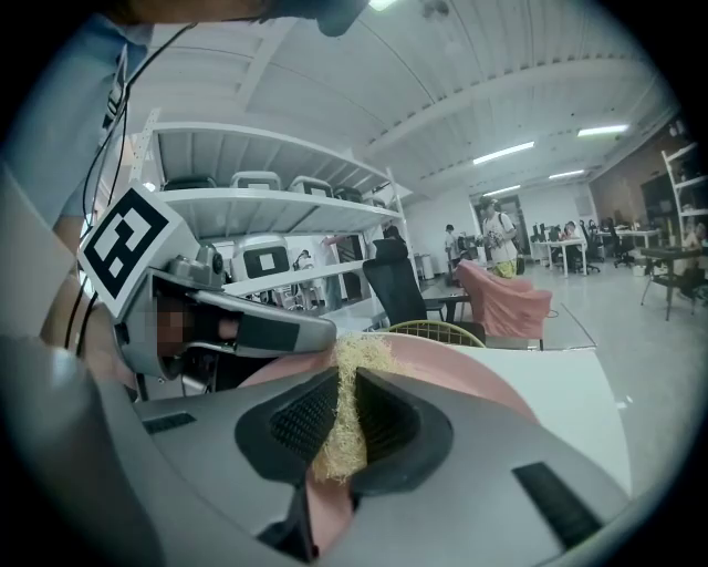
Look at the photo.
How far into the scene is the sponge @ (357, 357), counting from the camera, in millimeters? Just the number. 117
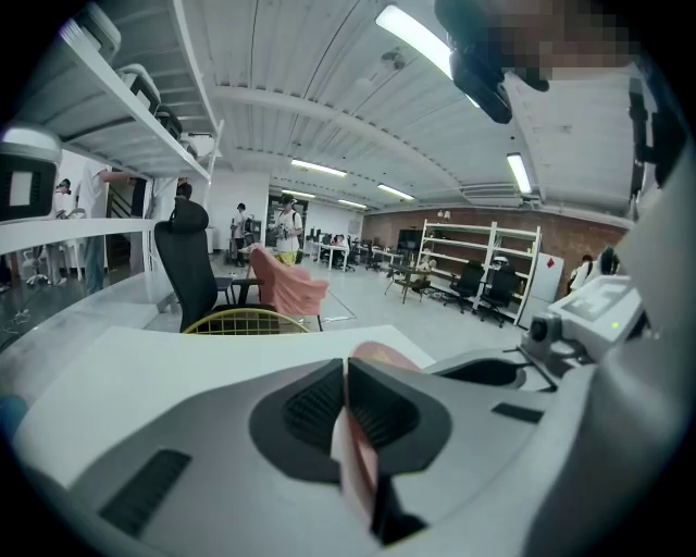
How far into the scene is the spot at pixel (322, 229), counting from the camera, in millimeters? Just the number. 5793
